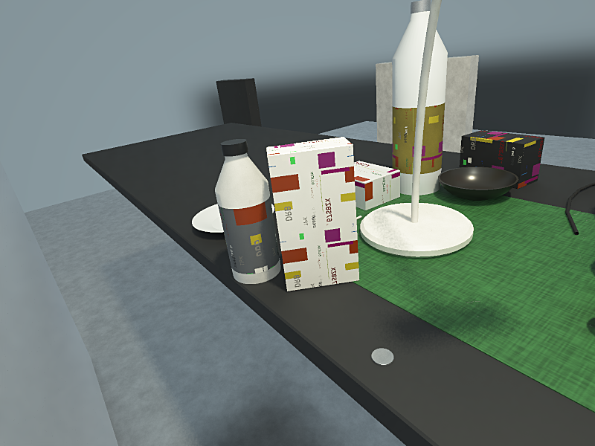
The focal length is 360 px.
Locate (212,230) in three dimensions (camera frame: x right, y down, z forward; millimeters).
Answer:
(-138, 13, 588)

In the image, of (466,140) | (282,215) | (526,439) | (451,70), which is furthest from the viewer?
(451,70)

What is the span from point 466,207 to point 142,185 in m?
0.758

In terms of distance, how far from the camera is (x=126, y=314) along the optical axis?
6.471 ft

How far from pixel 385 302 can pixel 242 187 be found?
203 millimetres

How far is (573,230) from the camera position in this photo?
482 millimetres

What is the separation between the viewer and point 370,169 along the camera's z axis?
0.665m

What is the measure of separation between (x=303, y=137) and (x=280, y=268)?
86.5cm

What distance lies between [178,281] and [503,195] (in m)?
1.977

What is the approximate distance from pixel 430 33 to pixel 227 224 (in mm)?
310

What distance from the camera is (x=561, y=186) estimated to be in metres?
0.629

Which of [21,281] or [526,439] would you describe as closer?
[526,439]

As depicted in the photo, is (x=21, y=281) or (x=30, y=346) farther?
(x=21, y=281)

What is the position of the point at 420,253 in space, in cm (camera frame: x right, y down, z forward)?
(15.6, 3.8, 46.1)

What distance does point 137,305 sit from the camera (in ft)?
6.682

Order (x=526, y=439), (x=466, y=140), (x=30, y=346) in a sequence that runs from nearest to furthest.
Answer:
1. (x=526, y=439)
2. (x=30, y=346)
3. (x=466, y=140)

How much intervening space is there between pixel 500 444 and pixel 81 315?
224.3cm

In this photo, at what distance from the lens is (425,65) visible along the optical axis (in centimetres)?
41.6

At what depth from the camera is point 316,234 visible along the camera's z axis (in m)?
0.407

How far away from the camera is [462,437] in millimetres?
254

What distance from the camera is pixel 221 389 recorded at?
1.446 metres

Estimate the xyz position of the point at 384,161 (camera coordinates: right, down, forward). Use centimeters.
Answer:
(21.1, -15.0, 88.7)

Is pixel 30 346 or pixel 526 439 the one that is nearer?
pixel 526 439
